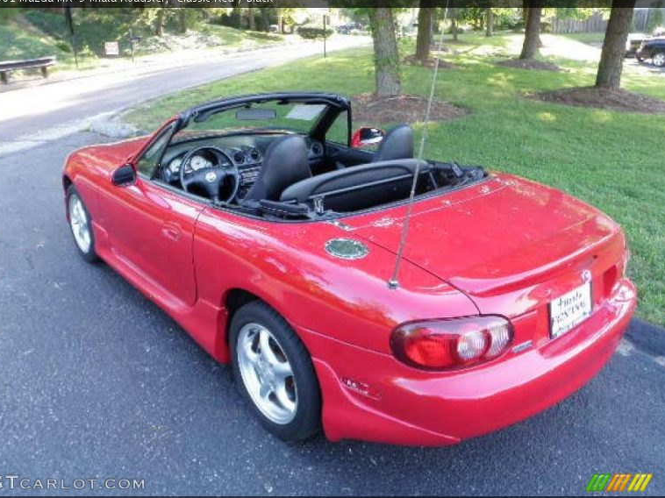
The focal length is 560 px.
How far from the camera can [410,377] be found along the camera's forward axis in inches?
80.6

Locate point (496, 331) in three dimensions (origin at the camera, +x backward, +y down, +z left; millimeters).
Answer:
(-2057, 303, -601)

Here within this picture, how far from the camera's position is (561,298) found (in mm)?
2280

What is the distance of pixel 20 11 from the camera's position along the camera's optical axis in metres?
31.5

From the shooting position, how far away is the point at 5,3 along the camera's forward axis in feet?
96.7

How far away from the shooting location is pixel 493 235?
2529 millimetres

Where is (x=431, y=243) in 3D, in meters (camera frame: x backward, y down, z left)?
(-2.44, -0.02, -0.43)

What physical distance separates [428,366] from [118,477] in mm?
1470

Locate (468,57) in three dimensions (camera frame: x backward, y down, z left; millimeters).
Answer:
(-21728, -7385, -5220)

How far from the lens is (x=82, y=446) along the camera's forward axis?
103 inches

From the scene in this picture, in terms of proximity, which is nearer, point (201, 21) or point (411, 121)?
point (411, 121)

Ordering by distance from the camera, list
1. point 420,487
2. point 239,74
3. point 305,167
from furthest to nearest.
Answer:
1. point 239,74
2. point 305,167
3. point 420,487

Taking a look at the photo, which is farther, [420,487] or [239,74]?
[239,74]

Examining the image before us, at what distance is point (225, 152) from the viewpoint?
12.3 feet

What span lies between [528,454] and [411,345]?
3.44 ft

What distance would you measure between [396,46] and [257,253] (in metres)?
8.87

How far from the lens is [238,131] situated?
165 inches

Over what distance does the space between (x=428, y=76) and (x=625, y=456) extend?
44.7 ft

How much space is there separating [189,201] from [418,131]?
6187 millimetres

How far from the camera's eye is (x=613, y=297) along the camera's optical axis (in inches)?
106

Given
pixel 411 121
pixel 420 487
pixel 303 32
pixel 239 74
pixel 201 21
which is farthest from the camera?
pixel 303 32

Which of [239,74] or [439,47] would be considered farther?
[239,74]

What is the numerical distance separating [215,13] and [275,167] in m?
45.7
